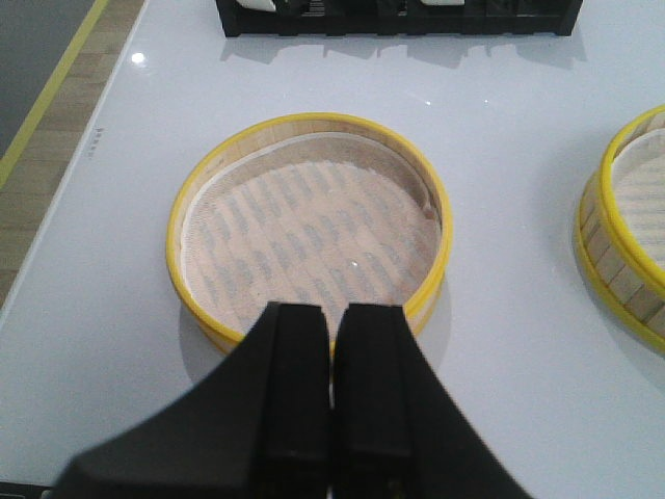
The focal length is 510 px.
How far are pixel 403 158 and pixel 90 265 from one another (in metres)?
0.293

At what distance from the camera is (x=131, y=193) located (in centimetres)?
50.1

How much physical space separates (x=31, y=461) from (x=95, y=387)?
0.062 m

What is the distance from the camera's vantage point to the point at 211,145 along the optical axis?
0.529 meters

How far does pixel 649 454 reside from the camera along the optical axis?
13.44 inches

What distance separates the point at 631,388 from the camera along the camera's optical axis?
365 millimetres

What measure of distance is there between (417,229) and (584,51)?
314 millimetres

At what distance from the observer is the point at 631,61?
1.788 ft

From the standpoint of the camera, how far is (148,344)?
41.4 cm

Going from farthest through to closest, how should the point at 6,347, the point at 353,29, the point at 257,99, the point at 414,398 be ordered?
1. the point at 353,29
2. the point at 257,99
3. the point at 6,347
4. the point at 414,398

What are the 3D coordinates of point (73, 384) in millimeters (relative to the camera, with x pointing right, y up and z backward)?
(-202, -122, -399)

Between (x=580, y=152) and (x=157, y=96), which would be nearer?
(x=580, y=152)

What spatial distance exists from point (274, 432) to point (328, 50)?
1.872 feet

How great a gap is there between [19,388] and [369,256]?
292mm

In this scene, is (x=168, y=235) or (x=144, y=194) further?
(x=144, y=194)

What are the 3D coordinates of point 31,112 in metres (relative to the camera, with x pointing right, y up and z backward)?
(-1.080, 0.407, -1.840)

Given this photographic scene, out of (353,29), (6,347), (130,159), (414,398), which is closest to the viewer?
(414,398)

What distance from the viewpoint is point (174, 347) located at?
0.411 meters

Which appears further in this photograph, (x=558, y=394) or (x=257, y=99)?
(x=257, y=99)

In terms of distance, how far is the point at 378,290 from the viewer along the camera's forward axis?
1.290ft

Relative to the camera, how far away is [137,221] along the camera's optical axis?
482 millimetres

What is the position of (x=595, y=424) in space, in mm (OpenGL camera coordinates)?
(181, -137, -354)

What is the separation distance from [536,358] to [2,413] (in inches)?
15.97
